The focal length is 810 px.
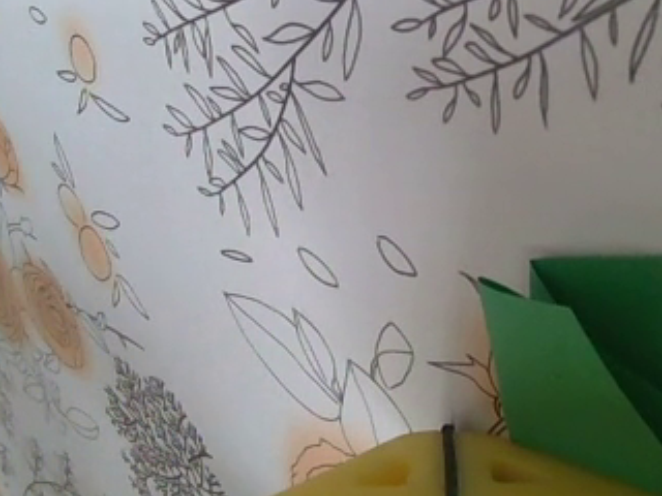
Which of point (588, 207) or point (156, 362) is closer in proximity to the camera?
point (588, 207)

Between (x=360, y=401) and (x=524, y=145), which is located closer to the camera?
(x=524, y=145)

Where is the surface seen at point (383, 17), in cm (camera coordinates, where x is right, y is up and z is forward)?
(0.5, 2.2, 7.7)

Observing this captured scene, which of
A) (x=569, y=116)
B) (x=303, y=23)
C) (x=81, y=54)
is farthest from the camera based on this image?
(x=81, y=54)

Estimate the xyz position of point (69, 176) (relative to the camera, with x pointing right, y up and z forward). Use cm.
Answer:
(-4.8, 1.4, 15.5)

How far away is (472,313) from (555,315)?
12mm

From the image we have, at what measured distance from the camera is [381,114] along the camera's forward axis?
0.271 ft

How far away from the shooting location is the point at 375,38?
79 mm

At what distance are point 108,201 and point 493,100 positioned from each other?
92mm

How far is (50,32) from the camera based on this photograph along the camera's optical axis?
0.451 feet

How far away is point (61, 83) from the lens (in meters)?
0.142

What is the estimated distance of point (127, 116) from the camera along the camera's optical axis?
5.03 inches

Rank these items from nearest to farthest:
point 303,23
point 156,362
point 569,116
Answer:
point 569,116, point 303,23, point 156,362

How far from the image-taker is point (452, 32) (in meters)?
0.071

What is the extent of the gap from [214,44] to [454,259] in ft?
0.138

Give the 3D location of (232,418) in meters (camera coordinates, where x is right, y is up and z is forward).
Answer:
(-0.016, -0.028, 0.141)

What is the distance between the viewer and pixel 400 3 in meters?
0.074

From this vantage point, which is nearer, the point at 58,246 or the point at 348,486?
the point at 348,486

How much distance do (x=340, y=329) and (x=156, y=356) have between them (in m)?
0.062

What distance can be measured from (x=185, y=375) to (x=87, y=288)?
3.4cm

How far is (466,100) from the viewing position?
0.073 m

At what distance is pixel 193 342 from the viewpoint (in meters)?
0.141

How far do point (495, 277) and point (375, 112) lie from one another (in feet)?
0.069
